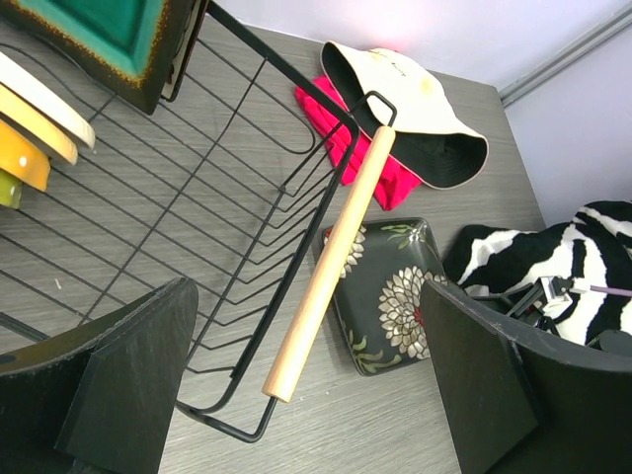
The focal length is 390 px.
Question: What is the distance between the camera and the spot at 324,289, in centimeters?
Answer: 26.5 cm

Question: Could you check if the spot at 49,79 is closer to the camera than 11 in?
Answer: No

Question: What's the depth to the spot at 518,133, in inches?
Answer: 35.5 in

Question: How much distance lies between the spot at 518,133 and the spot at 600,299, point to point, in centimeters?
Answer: 48.9 cm

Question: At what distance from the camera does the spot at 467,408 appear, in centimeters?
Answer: 10.5 cm

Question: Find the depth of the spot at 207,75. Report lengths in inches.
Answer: 20.0 in

